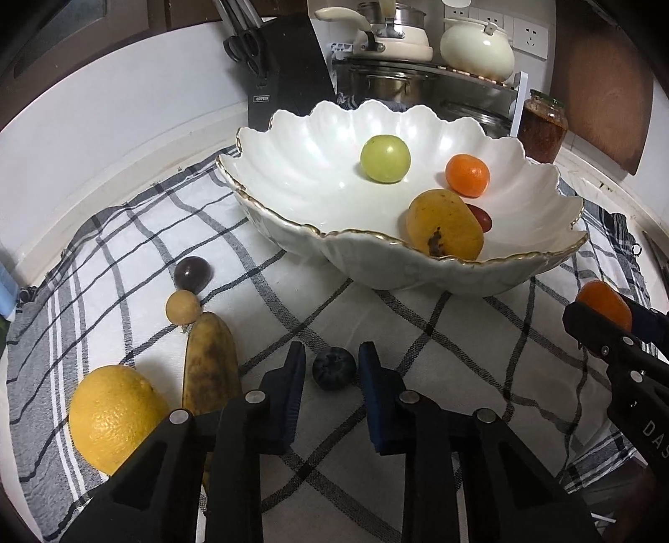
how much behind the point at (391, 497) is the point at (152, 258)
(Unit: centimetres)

approx. 10.8 centimeters

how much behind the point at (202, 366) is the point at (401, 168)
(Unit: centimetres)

approx. 11.0 centimeters

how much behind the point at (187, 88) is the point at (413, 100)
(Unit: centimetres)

approx. 11.7 centimeters

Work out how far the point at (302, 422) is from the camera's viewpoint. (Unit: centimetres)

approx. 10.9 centimeters

